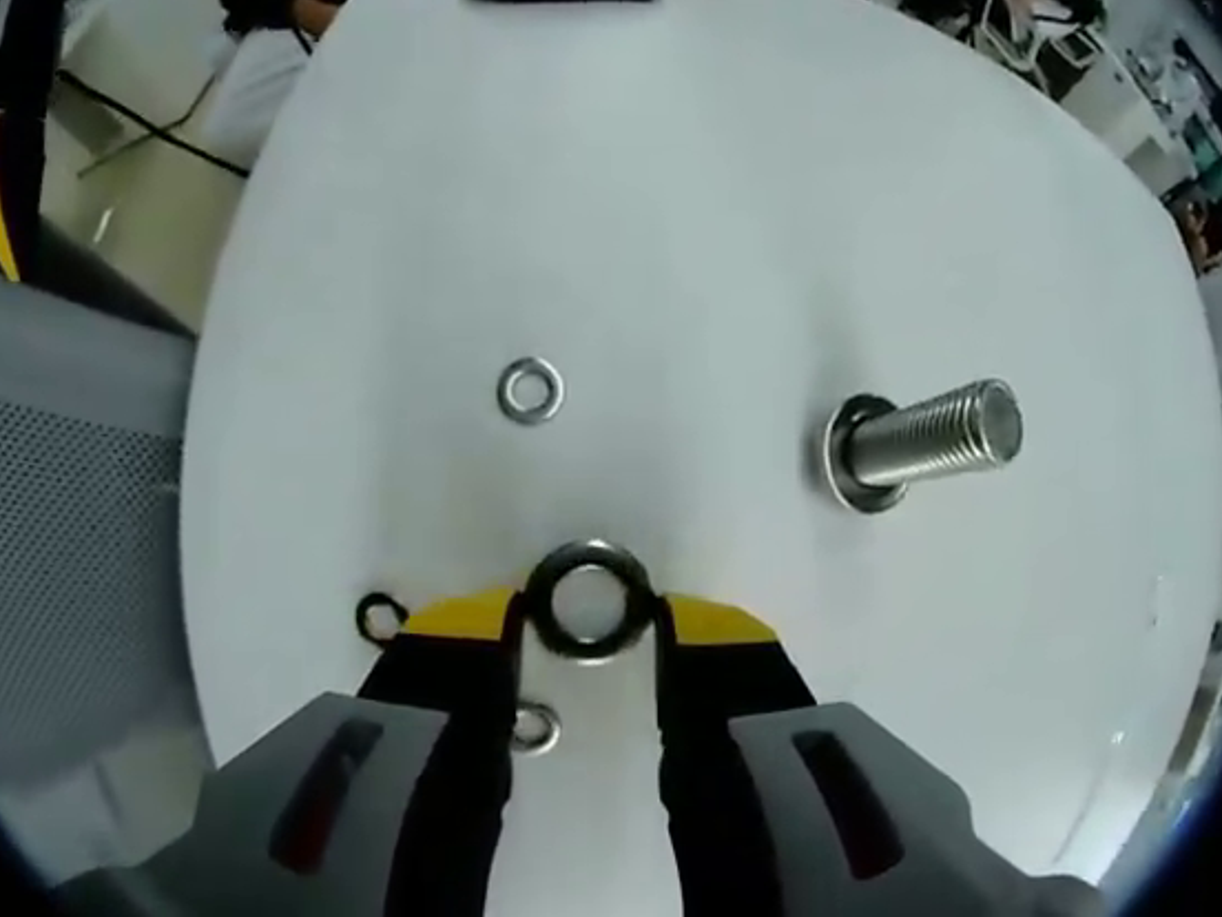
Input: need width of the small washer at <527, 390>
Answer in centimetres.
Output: I'd say 1.9 centimetres.
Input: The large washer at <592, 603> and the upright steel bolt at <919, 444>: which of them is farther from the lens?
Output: The large washer is farther.
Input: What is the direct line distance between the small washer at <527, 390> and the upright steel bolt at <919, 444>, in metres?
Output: About 0.106 metres, straight-line.
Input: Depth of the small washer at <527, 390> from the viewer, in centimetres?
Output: It's about 13.7 centimetres away.
